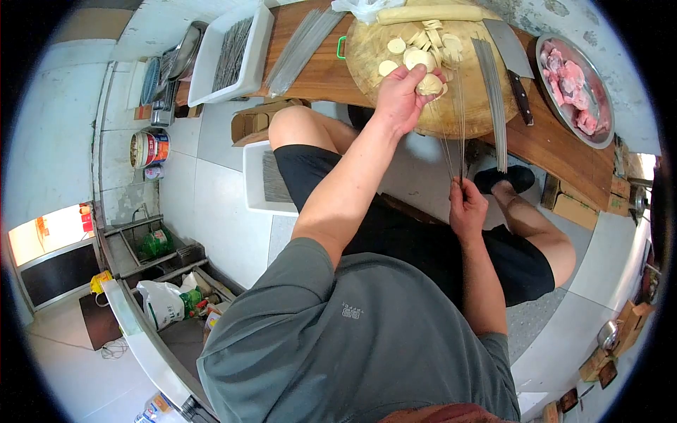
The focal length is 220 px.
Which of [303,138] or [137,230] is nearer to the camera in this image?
[303,138]

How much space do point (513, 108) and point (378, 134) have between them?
334mm

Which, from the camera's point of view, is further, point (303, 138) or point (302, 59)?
point (302, 59)

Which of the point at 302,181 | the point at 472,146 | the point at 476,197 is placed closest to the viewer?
the point at 476,197

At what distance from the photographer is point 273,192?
1.071 meters

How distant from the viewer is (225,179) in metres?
1.155

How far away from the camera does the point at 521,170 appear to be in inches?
23.23

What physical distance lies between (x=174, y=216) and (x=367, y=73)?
76.58 inches

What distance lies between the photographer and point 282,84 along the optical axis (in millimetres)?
558

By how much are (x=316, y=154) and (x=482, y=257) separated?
1.249ft

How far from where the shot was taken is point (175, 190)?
143.1 cm

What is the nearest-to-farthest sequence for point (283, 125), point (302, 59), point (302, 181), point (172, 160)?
point (283, 125)
point (302, 181)
point (302, 59)
point (172, 160)

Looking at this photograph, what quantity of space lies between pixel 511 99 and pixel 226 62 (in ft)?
2.928

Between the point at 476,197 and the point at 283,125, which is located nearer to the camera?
the point at 476,197

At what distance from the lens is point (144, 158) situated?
1.116 m

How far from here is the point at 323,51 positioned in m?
0.505

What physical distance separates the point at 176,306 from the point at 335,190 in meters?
1.201

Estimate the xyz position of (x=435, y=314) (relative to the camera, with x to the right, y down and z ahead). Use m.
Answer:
(0.138, 0.139, 0.263)

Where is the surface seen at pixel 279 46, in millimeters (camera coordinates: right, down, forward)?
(-196, -565, 539)

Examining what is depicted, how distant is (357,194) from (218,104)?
4.124 ft

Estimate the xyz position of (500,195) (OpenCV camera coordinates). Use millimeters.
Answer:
(514, -66, 546)

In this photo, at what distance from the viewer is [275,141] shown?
416mm

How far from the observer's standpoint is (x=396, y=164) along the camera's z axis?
78.7cm
